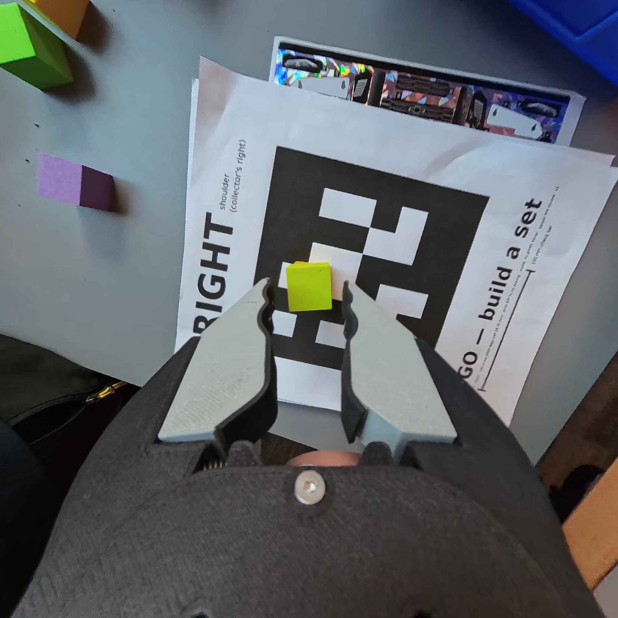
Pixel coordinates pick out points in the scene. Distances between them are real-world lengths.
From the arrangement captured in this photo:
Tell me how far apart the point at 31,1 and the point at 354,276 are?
0.240 m

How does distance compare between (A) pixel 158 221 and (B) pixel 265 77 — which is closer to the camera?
(B) pixel 265 77

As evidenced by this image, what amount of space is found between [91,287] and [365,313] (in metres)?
0.214

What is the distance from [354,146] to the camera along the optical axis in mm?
174

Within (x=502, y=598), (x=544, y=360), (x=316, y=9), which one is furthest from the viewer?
(x=544, y=360)

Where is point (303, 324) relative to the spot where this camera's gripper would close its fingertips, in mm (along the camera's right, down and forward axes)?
(-4, 26, 51)

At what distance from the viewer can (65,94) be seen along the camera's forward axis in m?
0.172

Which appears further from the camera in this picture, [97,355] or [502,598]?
[97,355]

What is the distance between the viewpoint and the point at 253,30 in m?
0.162

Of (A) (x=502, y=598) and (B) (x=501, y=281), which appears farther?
(B) (x=501, y=281)

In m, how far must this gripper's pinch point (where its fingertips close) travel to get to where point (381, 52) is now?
0.155

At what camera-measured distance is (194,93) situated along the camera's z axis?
0.170m

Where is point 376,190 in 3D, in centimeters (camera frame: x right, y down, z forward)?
(4.7, -8.3, 18.1)

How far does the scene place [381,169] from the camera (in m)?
0.178

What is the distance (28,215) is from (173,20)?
16.7 cm

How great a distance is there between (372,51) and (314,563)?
0.240 m

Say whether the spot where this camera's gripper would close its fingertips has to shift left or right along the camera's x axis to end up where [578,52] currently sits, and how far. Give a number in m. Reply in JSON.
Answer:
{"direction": "right", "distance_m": 0.155}

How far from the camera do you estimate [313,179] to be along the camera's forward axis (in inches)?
7.10

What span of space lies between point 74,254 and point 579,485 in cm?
120.0

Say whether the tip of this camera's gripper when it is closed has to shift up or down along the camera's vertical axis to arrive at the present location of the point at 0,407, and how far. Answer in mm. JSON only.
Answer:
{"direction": "down", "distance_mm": 77}

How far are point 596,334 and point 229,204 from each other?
294mm

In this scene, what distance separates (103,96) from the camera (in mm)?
172

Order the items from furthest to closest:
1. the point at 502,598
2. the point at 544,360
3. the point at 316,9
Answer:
the point at 544,360 → the point at 316,9 → the point at 502,598

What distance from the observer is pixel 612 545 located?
0.167 meters

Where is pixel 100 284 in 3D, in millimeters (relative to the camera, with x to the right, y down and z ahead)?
(-161, -19, 200)

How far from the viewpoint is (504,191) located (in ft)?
0.585

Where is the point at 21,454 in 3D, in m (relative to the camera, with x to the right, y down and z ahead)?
(-0.179, 0.091, 0.162)
